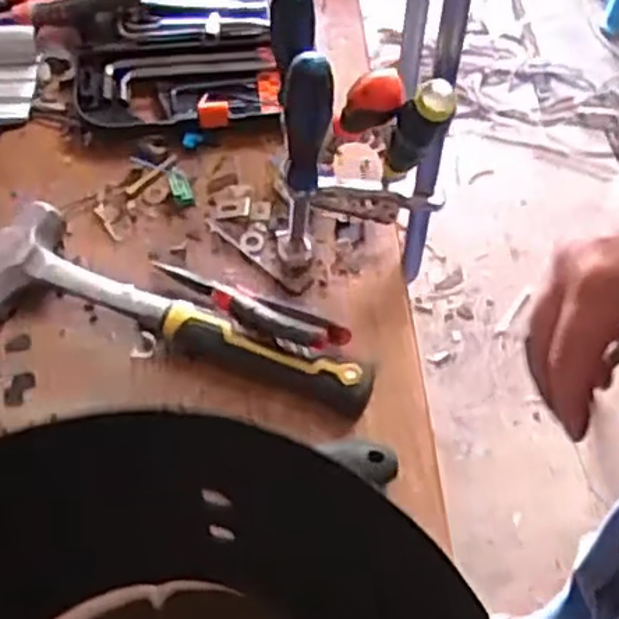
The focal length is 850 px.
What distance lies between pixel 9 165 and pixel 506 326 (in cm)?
88.6

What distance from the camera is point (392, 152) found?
1.785 feet

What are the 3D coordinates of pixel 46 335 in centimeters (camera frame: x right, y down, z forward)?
(-19.1, 1.8, 62.2)

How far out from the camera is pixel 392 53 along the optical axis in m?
1.668

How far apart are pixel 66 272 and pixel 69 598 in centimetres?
22.4

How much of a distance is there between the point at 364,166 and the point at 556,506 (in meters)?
0.734

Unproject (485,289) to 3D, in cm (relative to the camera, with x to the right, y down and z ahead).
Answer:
(28.2, -3.4, 135.8)

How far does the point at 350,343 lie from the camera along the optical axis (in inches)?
24.07

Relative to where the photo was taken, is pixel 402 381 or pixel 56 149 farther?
pixel 56 149

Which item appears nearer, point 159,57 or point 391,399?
point 391,399

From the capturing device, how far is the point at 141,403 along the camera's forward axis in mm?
598

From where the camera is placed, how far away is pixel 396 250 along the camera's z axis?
0.661 meters

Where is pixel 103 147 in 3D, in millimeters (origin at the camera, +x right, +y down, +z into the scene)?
(-172, -137, 702)

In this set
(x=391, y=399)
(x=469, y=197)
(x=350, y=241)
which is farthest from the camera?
(x=469, y=197)

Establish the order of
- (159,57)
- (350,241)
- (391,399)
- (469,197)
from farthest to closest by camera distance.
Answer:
(469,197), (159,57), (350,241), (391,399)

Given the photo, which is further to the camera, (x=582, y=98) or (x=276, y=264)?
(x=582, y=98)

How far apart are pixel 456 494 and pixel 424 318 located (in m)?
0.291

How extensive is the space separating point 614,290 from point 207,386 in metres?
0.336

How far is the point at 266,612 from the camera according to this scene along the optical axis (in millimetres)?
533

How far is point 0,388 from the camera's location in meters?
0.599

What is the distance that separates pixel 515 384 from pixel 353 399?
74.7 cm

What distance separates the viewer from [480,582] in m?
1.142

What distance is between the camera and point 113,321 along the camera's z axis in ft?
2.042
